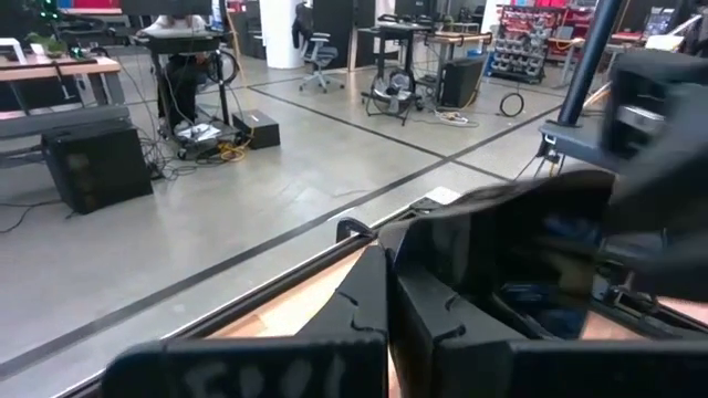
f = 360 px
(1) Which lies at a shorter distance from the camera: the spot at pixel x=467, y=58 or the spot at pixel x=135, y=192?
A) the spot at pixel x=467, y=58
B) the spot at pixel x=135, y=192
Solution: B
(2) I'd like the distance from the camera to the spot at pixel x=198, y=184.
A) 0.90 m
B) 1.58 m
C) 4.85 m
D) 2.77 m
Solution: D
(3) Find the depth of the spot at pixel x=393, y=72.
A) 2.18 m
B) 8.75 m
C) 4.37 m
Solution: C
